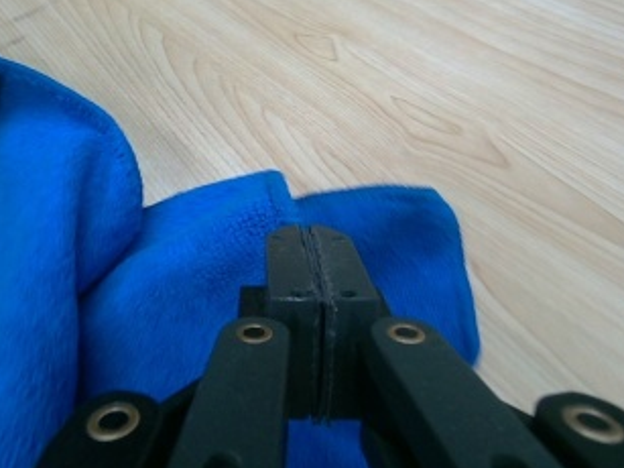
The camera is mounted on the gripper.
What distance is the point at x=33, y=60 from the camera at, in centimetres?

23.2 cm

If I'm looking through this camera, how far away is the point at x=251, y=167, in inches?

7.7 in

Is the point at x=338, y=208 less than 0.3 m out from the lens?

Yep

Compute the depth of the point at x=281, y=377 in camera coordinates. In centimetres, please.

6.0 cm

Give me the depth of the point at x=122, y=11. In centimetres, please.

25.5 cm

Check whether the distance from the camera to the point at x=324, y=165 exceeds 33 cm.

Nope

